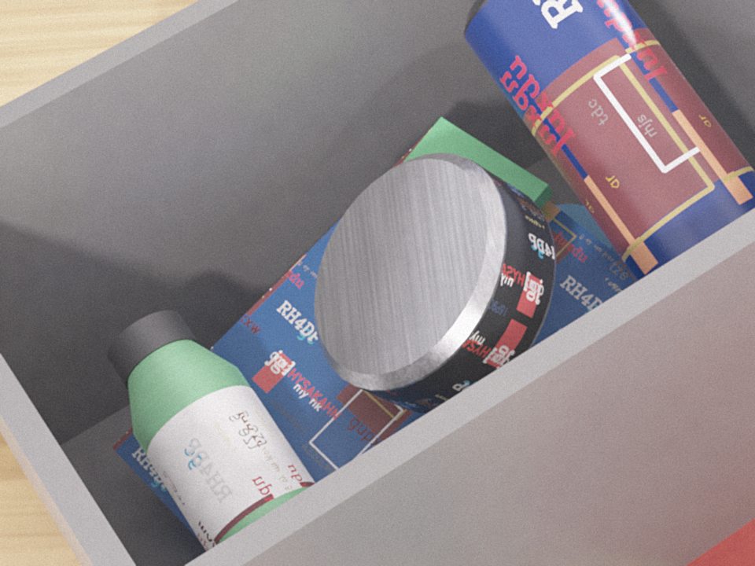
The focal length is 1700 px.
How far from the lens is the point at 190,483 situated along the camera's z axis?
22.28 inches

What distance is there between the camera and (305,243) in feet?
2.262

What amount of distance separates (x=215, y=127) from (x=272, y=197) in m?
0.052

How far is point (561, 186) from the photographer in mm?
732

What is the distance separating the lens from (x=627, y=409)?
51.4 cm

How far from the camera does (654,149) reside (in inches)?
21.87

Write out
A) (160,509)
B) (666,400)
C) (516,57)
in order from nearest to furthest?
1. (666,400)
2. (516,57)
3. (160,509)

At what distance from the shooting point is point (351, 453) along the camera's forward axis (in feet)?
1.978

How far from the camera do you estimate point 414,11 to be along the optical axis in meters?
0.637

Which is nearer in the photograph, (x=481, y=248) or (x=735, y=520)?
(x=481, y=248)

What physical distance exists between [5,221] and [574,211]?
0.212 m

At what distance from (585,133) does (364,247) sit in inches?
3.31

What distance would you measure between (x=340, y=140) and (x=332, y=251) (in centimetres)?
8.3

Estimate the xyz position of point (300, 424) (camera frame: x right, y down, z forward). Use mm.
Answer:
(-28, 51, 613)

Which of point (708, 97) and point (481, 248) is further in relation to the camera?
point (708, 97)

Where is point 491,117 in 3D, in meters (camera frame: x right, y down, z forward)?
(0.047, -0.069, 0.704)

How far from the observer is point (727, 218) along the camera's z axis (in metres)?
0.550
